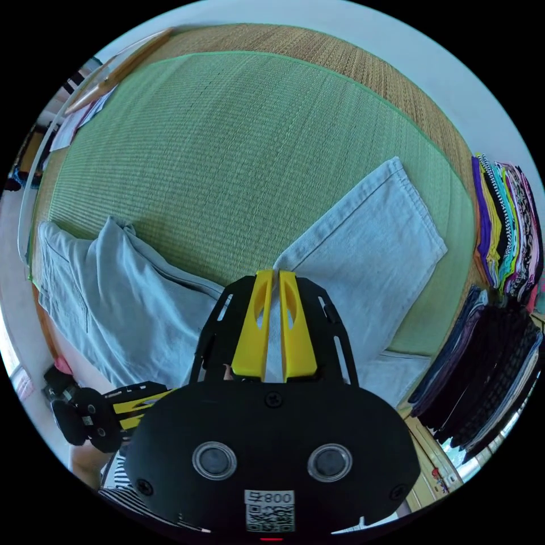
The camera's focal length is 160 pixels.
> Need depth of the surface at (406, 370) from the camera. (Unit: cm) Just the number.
30.8
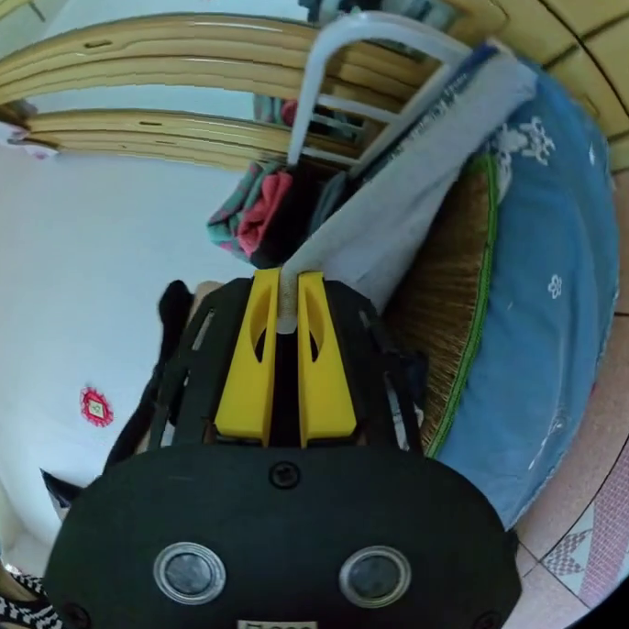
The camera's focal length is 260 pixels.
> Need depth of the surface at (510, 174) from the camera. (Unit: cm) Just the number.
20.7
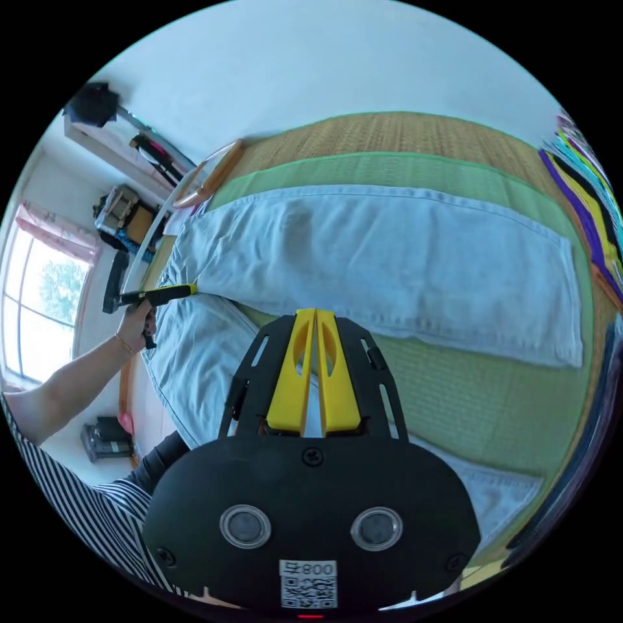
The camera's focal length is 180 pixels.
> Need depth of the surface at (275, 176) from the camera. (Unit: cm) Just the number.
49.0
